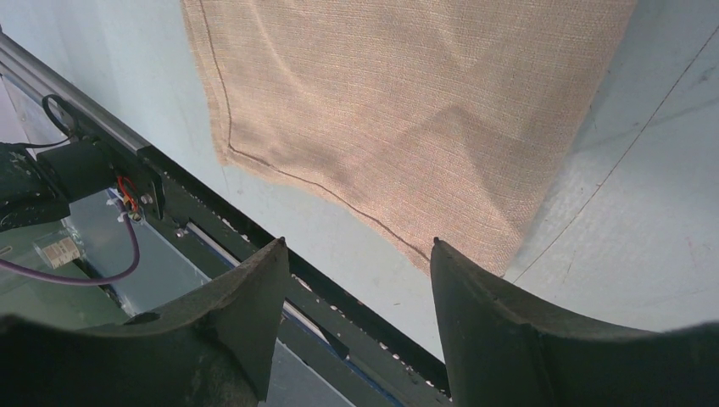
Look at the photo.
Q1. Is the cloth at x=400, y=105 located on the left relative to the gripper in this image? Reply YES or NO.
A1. NO

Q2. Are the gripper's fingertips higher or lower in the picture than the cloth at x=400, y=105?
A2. In the picture, the gripper's fingertips appear lower than the cloth at x=400, y=105.

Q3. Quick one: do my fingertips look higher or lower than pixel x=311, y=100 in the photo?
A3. In the photo, the fingertips appear lower than pixel x=311, y=100.

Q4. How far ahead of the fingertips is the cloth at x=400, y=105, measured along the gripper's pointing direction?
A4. 3.1 in from the fingertips.

